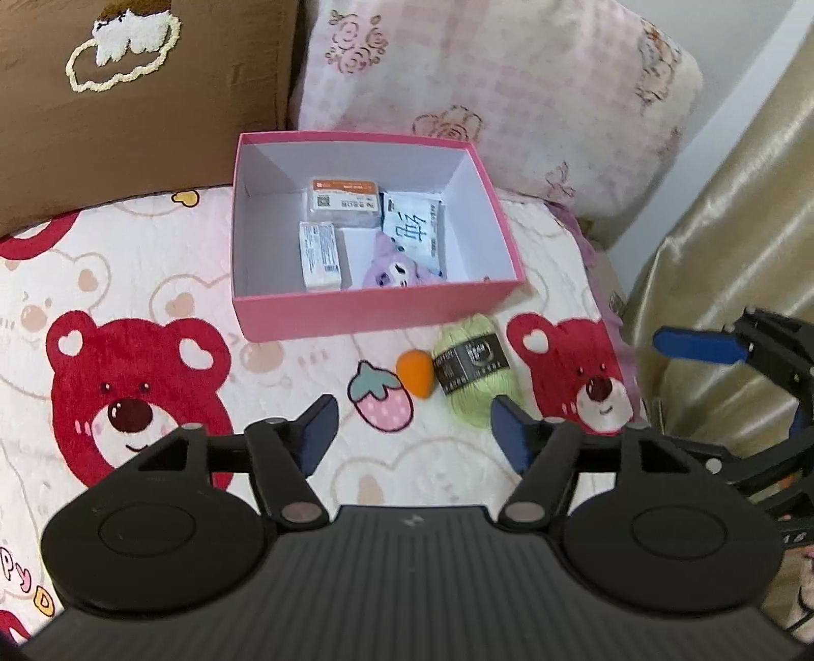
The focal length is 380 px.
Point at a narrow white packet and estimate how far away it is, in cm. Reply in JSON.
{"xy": [319, 249], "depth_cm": 42.9}
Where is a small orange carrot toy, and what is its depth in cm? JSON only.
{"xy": [416, 374], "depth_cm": 41.4}
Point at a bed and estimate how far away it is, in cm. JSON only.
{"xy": [153, 275], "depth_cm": 37.9}
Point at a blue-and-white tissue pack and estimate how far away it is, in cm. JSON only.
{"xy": [415, 232], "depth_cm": 47.4}
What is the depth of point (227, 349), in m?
0.382
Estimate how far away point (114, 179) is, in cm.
33.2
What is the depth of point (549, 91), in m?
0.403
